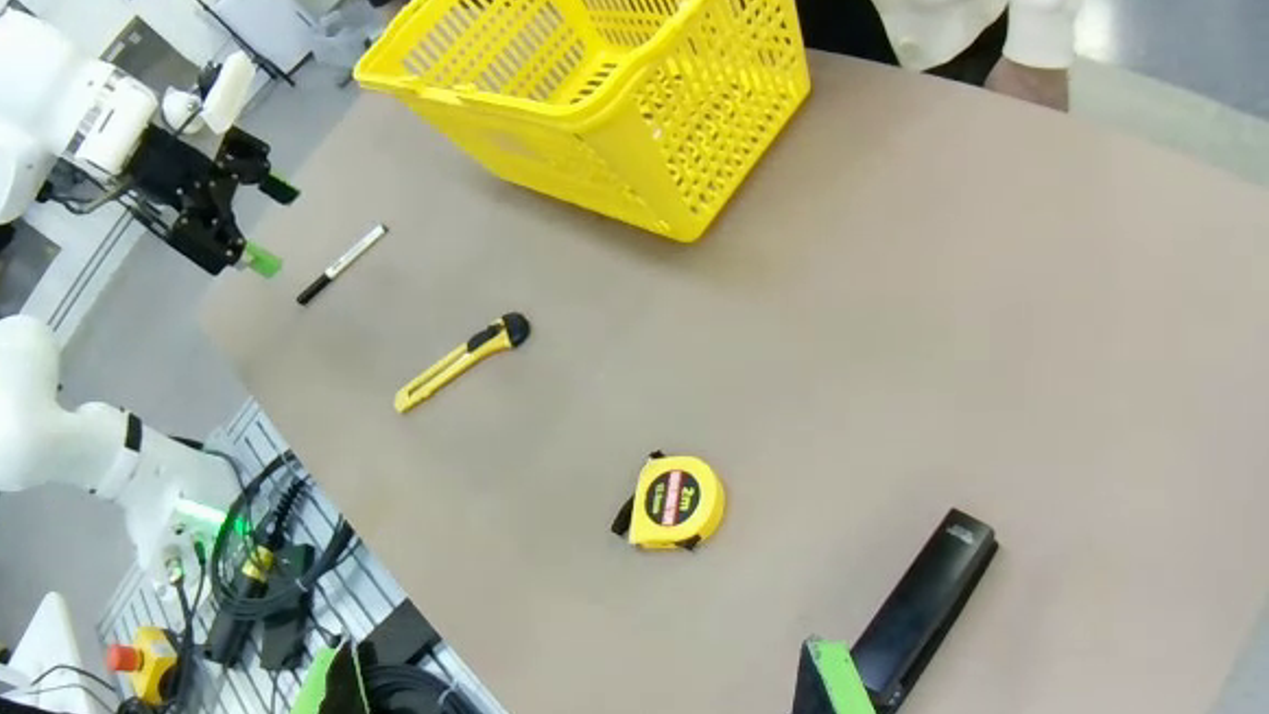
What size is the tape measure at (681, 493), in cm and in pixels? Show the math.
Real span ≈ 6.4 cm
Opposite edges: (653, 547), (700, 459)
Span in pixels = √((700 - 653)² + (547 - 459)²) = 100 px
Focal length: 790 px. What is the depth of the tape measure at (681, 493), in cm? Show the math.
Depth = focal length · real span / span in pixels = 790 · 6.4 / 100 = 50.6 cm
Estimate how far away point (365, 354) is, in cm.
77.7
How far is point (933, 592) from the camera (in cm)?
37.2
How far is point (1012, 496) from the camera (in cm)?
40.9
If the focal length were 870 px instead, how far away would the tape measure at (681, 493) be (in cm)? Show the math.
Depth = focal length · real span / span in pixels = 870 · 6.4 / 100 = 55.7 cm
